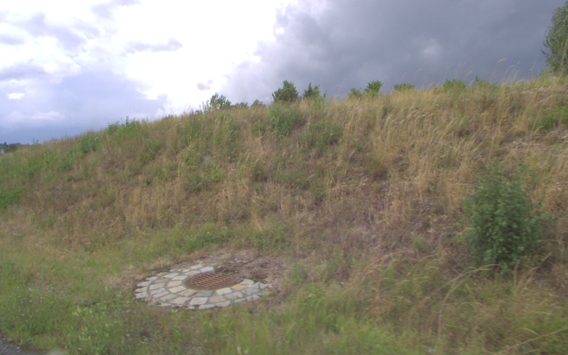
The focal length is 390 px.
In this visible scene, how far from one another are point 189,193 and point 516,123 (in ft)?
22.8

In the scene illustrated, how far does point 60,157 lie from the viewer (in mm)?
17015

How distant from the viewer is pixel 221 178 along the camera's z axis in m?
8.99

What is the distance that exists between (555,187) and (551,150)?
3.84 feet

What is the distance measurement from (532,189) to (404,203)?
181 cm

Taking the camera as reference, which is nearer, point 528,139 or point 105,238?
point 528,139

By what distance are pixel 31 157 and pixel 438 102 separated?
68.6 feet

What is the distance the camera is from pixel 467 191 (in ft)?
19.2

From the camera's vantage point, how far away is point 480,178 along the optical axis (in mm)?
6112

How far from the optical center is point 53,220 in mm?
10780

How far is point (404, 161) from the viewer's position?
724 centimetres

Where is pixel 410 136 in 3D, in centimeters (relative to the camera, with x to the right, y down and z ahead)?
(255, -79, 767)

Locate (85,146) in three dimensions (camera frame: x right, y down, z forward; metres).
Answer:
(-8.13, -1.25, 16.13)

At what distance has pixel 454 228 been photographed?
554 centimetres

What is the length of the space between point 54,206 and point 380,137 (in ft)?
32.0

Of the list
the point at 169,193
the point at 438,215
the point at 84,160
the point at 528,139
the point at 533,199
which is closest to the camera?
the point at 533,199

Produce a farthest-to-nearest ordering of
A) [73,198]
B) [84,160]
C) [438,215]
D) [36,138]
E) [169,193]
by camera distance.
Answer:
[36,138] → [84,160] → [73,198] → [169,193] → [438,215]

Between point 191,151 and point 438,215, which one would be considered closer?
point 438,215

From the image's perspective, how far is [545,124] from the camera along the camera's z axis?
21.6 ft

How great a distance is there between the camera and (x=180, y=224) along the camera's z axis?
25.6ft

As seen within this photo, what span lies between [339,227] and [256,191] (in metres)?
2.33

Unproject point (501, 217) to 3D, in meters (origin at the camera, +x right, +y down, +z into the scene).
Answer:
(2.59, 0.46, 4.52)

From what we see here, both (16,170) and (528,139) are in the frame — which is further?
(16,170)
